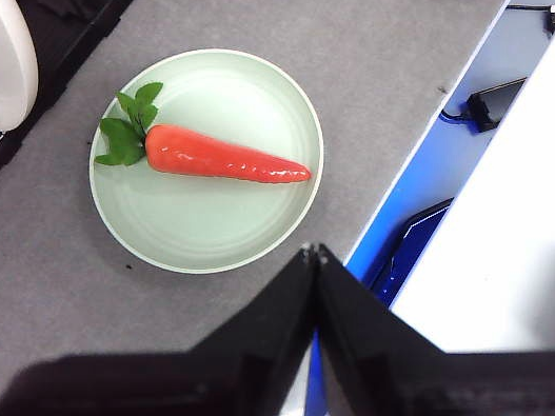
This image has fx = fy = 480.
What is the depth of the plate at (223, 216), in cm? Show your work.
Physical size ≈ 19.6 cm
Opposite edges: (147, 262), (268, 61)
Size in the image = √((268 − 147)² + (262 − 61)²) = 235 px
Distance = focal length × physical size / size in the image = 480 × 19.6 / 235 = 40.0 cm
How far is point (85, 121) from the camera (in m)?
0.447
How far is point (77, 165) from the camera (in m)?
0.435
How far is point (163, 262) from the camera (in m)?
0.386
